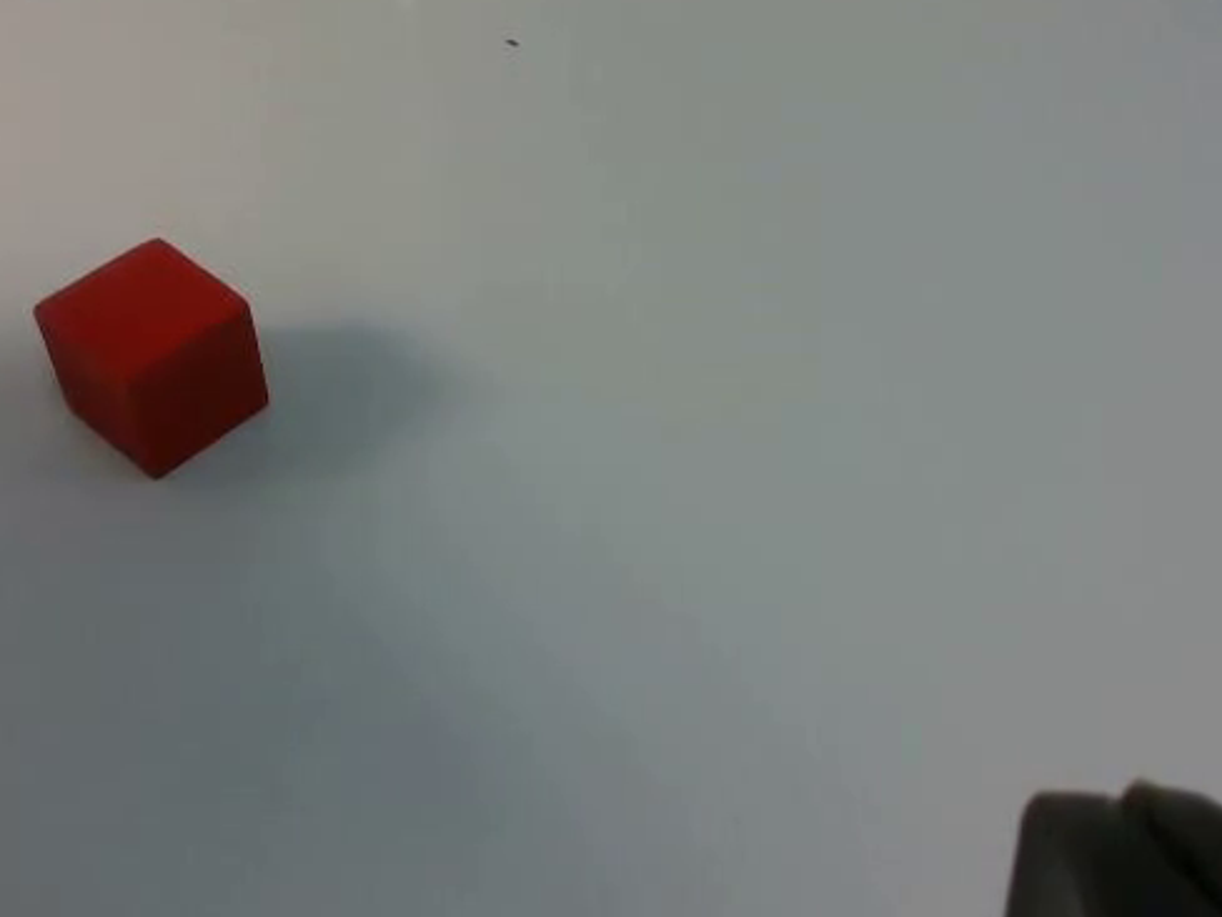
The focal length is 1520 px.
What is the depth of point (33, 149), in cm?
62.6
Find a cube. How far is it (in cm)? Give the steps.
Pixel: (154, 357)
Edges: (106, 263), (209, 443)
Span in the image = √((209 - 106)² + (443 - 263)²) = 207 px
Real span ≈ 6.7 cm
Distance from the camera = focal length × real span / span in the image = 1520 × 6.7 / 207 = 49.2 cm
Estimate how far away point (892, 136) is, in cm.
62.8
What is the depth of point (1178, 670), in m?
0.457
